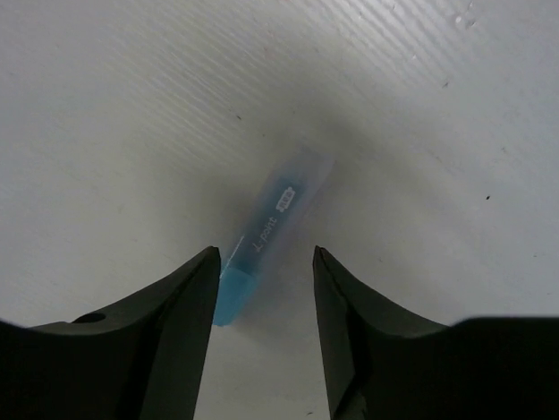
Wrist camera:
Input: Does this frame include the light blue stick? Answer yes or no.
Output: Yes
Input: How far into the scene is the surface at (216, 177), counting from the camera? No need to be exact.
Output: 18 centimetres
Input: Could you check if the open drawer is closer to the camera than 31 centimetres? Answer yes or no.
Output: Not visible
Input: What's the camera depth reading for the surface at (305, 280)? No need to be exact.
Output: 20 centimetres
